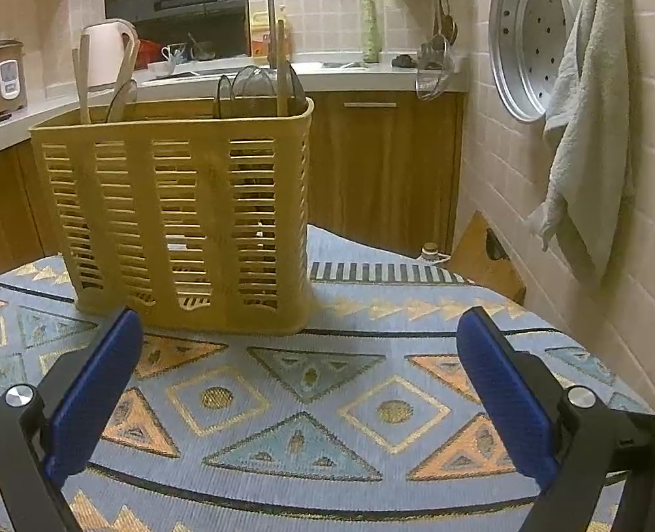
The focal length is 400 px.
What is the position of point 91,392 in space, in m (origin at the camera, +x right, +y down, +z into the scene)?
(-0.053, 0.031, 0.078)

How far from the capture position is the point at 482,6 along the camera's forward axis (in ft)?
2.46

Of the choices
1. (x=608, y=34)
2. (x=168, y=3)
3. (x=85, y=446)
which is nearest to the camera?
(x=85, y=446)

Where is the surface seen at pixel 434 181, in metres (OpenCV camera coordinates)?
(0.318, -0.243, 1.138)

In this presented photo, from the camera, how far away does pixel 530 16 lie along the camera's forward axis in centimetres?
52.3

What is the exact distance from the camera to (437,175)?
3.706 feet

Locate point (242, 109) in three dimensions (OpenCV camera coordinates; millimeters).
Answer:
(-54, -99, 238)

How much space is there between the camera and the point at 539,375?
8.1cm

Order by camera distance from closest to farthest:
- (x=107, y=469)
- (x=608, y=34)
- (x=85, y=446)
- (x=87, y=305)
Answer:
(x=85, y=446) < (x=107, y=469) < (x=87, y=305) < (x=608, y=34)

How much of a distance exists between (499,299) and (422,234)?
0.95 meters

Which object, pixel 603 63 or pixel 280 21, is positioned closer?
pixel 603 63

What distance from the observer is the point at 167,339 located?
0.26 meters

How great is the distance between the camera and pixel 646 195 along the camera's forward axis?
346 millimetres

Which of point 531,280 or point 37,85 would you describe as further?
point 37,85

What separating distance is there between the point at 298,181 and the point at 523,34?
60.5 cm

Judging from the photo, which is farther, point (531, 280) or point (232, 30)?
point (232, 30)

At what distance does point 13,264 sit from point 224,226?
0.77 metres

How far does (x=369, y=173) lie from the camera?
1.13 m

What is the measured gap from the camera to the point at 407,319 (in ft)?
0.94

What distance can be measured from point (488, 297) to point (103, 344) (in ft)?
0.94

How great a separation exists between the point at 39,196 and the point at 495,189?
3.487ft

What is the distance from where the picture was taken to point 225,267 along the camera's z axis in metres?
0.24

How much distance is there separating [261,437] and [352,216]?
104.0 cm
